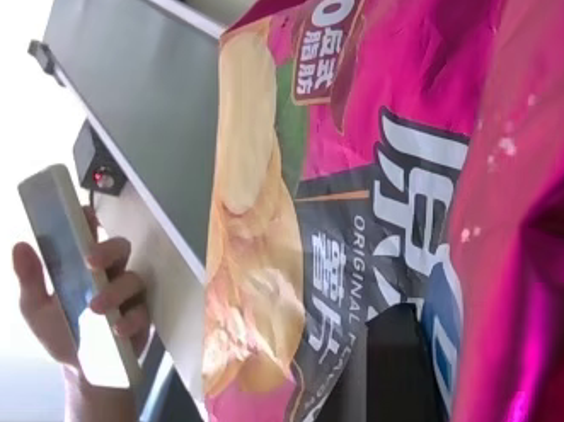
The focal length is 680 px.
camera depth of the point at (326, 12) - 5.1 inches
the point at (385, 58) z distance from camera - 4.1 inches
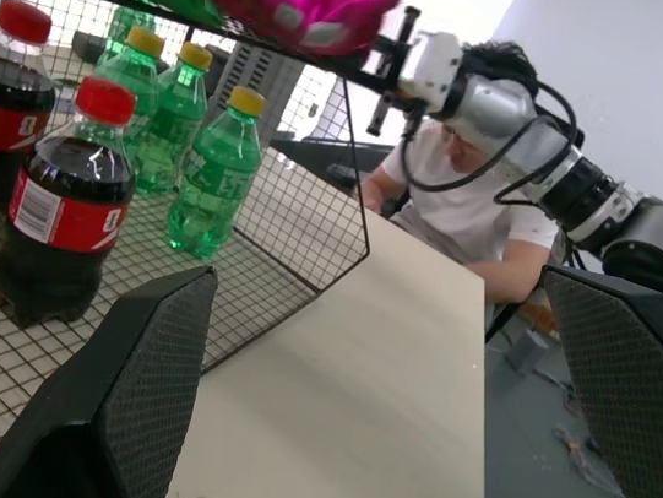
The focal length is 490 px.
camera depth of the point at (512, 144) - 15.4 inches
the point at (147, 266) z distance from camera - 15.8 inches
